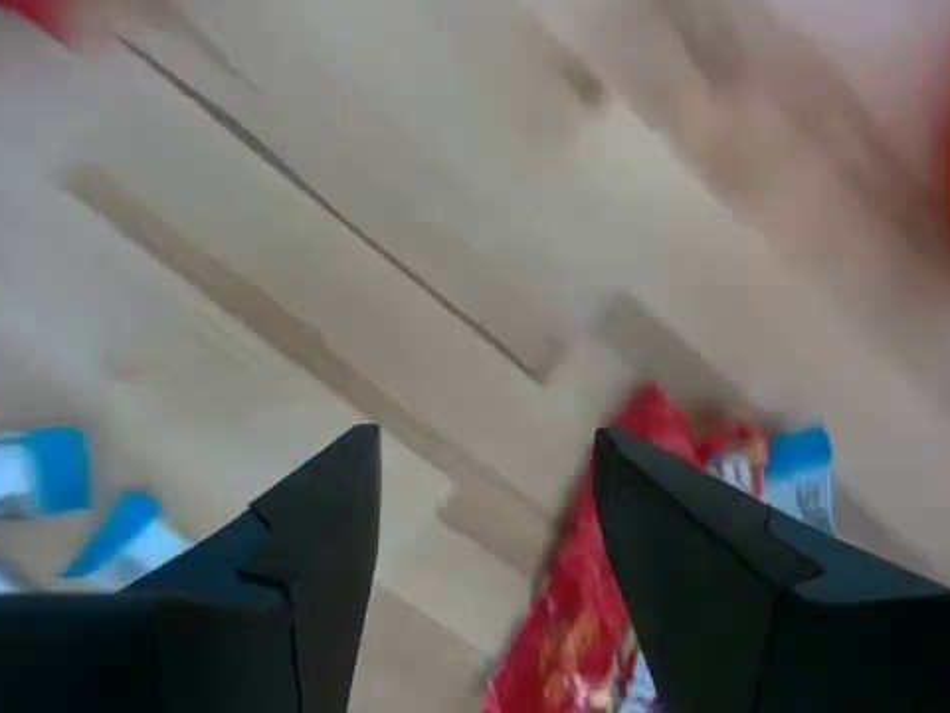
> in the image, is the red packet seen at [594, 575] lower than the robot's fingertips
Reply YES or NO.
YES.
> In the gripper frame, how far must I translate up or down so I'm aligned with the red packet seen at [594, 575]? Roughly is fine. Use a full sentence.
To line the gripper up with the red packet seen at [594, 575] in its own frame, it must move 94 mm down.
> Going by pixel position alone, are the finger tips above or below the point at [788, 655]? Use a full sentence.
The finger tips appear above the point at [788, 655] in the 2D image.
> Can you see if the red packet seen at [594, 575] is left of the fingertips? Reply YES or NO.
NO
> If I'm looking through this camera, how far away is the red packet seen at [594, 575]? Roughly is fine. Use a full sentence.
The z-distance from the camera to the red packet seen at [594, 575] is 222 mm.
